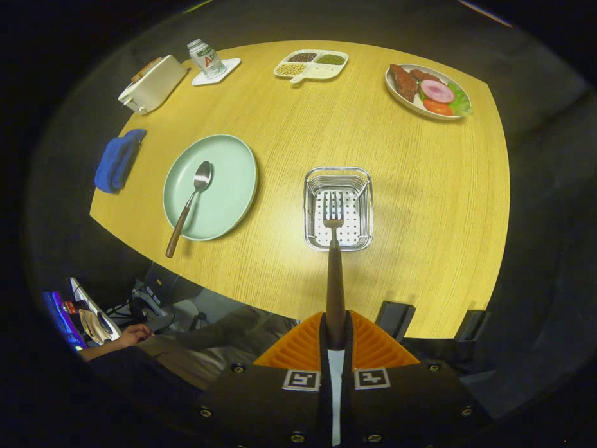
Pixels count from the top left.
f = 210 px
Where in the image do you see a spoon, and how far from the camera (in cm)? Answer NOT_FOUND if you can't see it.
180,225, 33.6 centimeters
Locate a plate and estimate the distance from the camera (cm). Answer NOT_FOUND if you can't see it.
230,186, 36.0 centimeters
